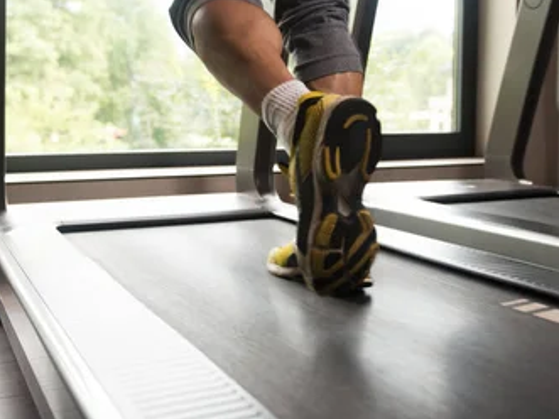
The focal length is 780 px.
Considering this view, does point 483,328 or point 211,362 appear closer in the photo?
point 211,362

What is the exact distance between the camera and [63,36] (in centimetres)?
259

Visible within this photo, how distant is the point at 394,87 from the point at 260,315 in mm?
2406

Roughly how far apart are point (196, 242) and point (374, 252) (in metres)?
0.66

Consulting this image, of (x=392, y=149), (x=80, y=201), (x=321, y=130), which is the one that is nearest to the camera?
(x=321, y=130)

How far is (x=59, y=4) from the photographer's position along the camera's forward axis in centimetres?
257

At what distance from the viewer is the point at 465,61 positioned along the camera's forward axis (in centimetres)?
354

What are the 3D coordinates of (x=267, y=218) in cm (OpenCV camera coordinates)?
(-3, 2, 201)

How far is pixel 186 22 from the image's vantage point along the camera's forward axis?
1.18 m

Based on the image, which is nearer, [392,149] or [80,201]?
[80,201]

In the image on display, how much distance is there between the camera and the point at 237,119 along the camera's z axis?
2.96 m

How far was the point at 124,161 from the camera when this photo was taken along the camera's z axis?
272 cm

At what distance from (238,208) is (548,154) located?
205 centimetres

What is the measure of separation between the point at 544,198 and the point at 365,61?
0.70 meters

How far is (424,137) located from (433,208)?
152cm

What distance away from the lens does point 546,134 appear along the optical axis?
11.7 feet

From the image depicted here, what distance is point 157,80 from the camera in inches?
109

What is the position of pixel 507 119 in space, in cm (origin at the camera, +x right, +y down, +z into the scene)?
(79, -31, 265)

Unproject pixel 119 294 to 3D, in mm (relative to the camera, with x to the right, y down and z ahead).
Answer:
(-236, 125, 1162)

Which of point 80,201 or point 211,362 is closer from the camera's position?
point 211,362

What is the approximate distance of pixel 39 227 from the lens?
1.74 m

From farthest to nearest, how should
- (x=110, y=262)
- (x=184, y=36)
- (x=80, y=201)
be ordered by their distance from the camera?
1. (x=80, y=201)
2. (x=110, y=262)
3. (x=184, y=36)

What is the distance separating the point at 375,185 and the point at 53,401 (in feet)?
5.92
